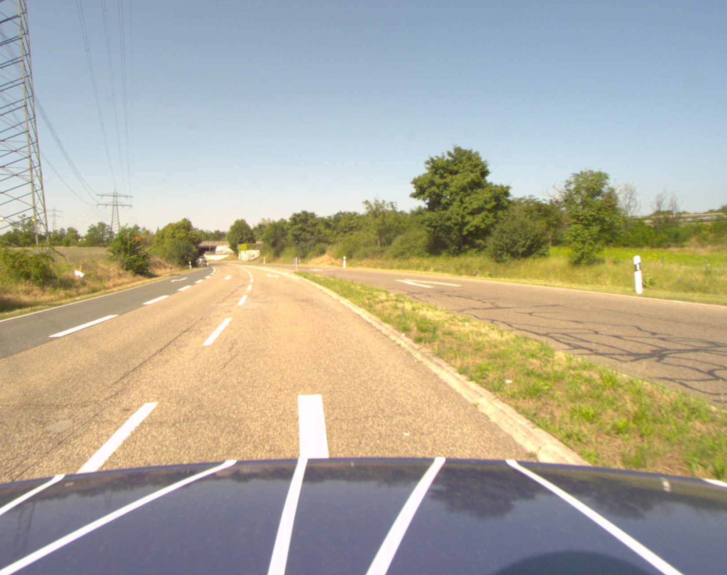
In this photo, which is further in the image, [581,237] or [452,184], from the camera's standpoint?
[452,184]

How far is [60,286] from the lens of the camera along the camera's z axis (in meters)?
19.6

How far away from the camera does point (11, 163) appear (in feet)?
116

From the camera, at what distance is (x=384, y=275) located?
91.2ft

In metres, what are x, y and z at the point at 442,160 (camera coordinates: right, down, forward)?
(5.59, -9.45, 30.56)

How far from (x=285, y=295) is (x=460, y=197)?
55.8ft

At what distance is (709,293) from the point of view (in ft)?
45.6

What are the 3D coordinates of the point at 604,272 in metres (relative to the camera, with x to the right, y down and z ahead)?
(9.99, -0.71, 18.98)

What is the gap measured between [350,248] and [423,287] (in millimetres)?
29951

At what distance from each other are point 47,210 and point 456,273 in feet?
149

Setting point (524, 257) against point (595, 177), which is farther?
point (524, 257)

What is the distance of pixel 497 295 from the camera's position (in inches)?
595

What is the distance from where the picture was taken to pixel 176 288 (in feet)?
69.1

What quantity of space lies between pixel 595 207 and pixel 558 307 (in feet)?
34.0

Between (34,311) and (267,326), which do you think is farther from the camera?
(34,311)

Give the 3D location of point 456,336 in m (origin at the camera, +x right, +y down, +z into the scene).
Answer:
(1.55, 0.82, 7.52)

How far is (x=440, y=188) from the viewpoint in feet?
97.8

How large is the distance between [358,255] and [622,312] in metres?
36.1

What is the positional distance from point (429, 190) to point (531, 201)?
40.8 meters

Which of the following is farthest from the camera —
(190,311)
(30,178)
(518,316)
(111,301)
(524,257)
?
(30,178)

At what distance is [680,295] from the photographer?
47.8 feet

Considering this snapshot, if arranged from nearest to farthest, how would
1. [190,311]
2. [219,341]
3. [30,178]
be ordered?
[219,341]
[190,311]
[30,178]

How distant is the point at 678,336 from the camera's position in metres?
8.32
